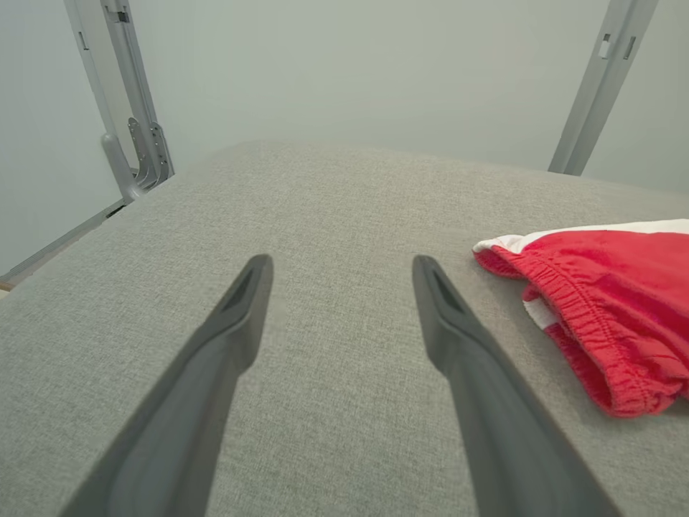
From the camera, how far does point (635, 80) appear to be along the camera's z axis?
59.6cm

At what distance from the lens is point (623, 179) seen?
69.9 centimetres

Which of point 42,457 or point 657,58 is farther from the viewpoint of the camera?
point 657,58

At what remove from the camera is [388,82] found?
69.9 centimetres

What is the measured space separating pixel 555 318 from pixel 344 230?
169 mm

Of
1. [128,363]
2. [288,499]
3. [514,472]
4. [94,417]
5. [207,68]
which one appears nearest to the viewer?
[514,472]

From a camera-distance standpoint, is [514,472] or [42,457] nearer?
[514,472]

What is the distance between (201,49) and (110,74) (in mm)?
242

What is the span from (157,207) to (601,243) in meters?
0.391

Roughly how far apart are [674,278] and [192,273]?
313 mm

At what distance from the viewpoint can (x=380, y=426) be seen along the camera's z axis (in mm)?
188

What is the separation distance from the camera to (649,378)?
0.172 metres

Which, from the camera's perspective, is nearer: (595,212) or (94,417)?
(94,417)

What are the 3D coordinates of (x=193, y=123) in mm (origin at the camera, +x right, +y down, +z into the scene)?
(-392, -350, 877)

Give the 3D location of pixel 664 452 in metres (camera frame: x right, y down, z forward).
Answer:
(0.162, 0.098, 0.177)

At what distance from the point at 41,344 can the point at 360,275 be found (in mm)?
223

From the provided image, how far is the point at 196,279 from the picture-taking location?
26.3cm

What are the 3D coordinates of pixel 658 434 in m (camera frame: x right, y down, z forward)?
(0.164, 0.092, 0.184)

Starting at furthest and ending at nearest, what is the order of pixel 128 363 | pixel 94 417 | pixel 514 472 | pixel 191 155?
pixel 191 155
pixel 128 363
pixel 94 417
pixel 514 472

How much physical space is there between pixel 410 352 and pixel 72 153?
2.876ft

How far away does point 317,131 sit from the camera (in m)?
0.800

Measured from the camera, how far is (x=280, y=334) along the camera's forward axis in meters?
0.226

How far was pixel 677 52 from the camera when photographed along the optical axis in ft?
1.819
